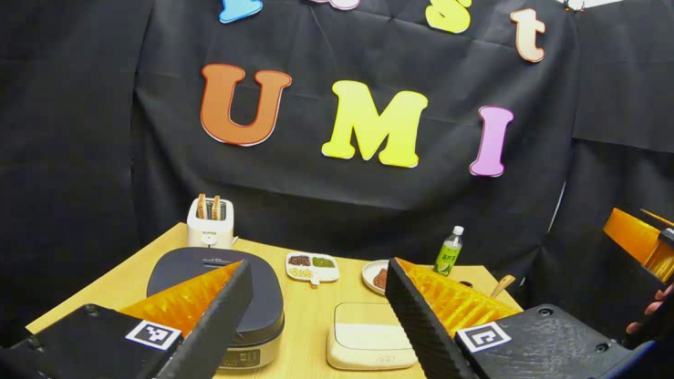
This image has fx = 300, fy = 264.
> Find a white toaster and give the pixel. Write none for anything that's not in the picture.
(210, 224)
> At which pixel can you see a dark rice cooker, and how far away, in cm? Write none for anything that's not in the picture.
(266, 302), 38 centimeters
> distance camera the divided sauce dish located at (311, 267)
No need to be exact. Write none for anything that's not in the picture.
80 centimeters
